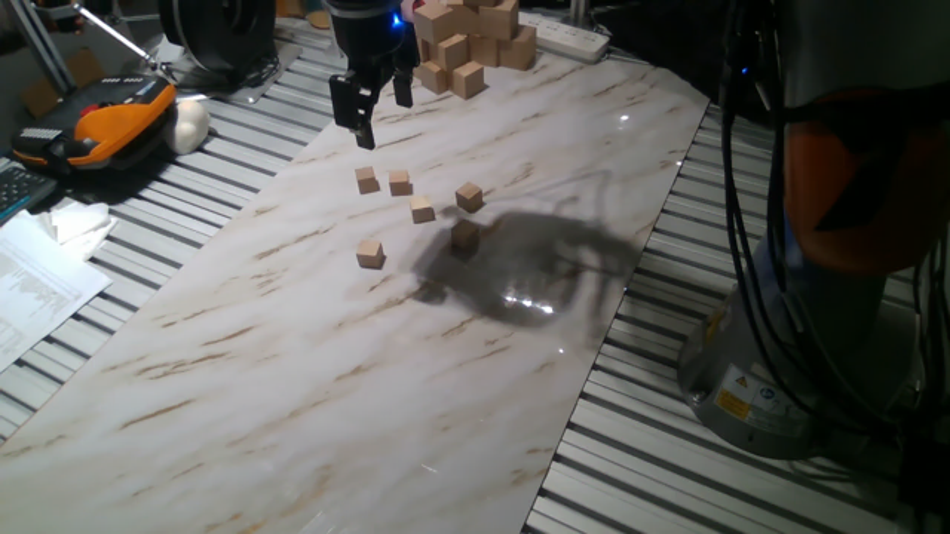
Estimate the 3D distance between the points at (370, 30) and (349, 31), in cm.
2.3
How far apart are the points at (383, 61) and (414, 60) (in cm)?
7.0
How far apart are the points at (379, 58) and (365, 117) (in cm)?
6.7
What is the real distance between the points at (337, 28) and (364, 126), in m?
0.11
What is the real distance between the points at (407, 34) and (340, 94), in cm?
12.6
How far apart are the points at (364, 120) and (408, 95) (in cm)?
10.2
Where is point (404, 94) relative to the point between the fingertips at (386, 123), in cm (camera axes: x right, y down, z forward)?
2.1, -3.9, 1.1
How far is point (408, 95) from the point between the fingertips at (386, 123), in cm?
4.6
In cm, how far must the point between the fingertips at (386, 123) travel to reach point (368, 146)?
5.0
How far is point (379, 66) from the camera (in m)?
0.76
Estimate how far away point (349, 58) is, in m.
0.74
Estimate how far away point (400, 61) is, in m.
0.79
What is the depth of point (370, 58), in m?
0.74
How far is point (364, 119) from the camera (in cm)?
76.7
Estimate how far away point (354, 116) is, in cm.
74.7
